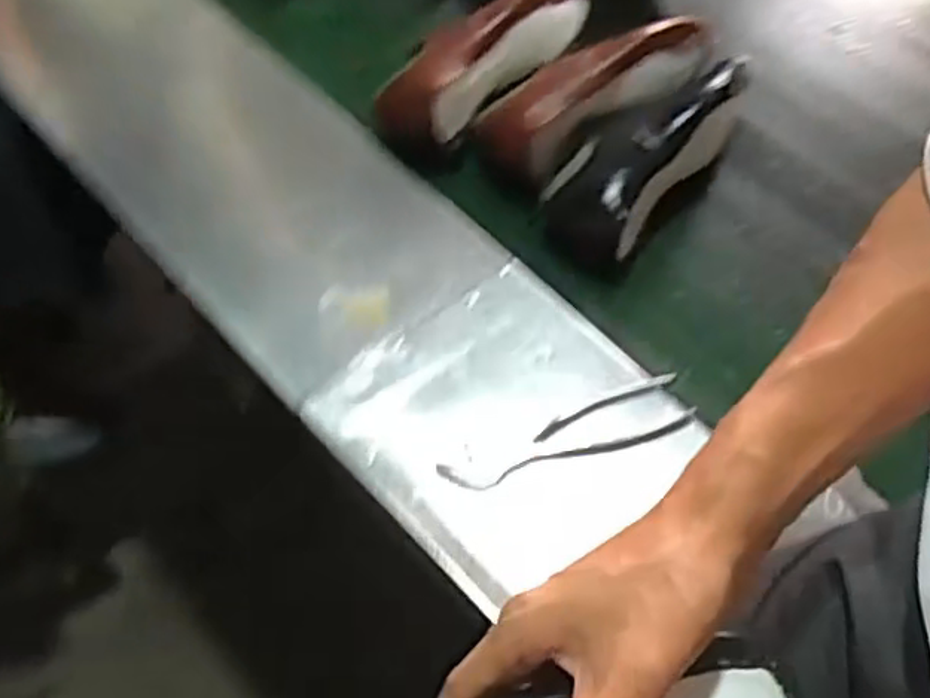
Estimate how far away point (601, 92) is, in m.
0.846
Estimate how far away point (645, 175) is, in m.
0.816
